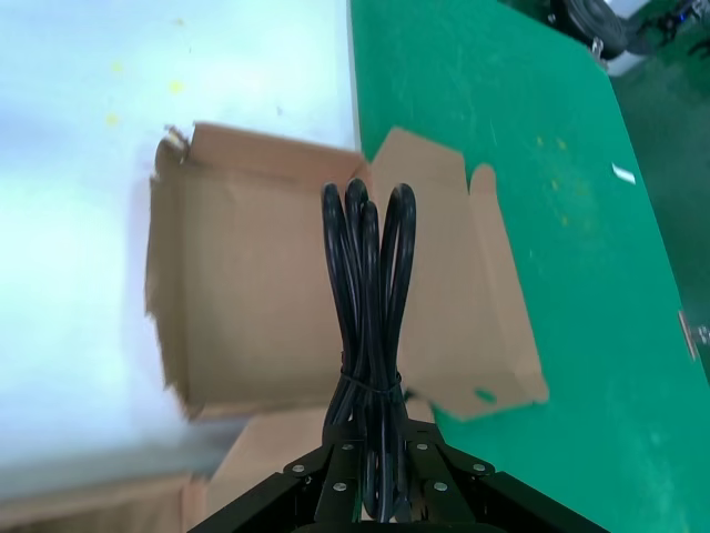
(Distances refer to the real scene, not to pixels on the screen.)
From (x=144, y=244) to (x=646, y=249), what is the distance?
77.8 centimetres

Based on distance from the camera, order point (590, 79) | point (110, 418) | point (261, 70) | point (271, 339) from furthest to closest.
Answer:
point (590, 79)
point (261, 70)
point (271, 339)
point (110, 418)

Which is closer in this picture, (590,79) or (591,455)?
(591,455)

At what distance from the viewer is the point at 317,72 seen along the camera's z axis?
54.5cm

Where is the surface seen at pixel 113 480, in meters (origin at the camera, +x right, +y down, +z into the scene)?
(-0.178, 0.154, 0.314)

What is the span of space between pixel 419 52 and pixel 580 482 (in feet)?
1.994

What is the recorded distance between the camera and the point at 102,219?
1.219ft

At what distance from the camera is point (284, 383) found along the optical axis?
0.392 metres

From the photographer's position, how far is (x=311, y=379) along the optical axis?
40.5 cm

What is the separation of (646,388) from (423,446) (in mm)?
635

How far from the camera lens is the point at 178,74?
17.79 inches

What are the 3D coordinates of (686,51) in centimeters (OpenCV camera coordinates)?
(211.0, -139.3, 275.7)

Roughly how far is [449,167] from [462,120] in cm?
12.7

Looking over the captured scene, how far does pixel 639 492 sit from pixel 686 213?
2.675 meters

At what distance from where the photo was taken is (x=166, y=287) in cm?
35.6

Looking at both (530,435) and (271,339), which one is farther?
(530,435)

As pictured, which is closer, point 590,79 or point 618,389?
point 618,389

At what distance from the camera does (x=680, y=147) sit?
2.721 metres

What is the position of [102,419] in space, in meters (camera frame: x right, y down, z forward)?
(-0.192, 0.113, 0.324)

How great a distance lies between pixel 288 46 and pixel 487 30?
0.409 meters

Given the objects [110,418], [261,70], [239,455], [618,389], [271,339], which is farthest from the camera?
[618,389]

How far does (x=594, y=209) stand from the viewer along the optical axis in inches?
28.03

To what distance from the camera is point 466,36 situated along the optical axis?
71.9 cm
